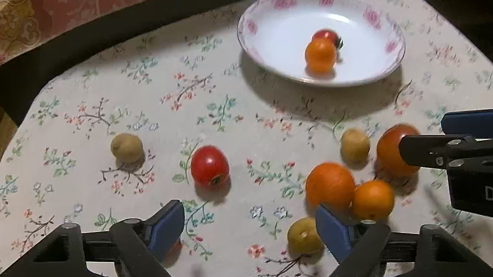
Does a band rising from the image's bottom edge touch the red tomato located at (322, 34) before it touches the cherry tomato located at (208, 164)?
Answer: No.
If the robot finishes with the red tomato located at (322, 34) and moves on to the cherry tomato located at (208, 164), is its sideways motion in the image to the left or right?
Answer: Left.
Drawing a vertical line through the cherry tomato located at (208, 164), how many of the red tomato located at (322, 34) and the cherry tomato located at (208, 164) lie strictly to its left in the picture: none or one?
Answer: None.
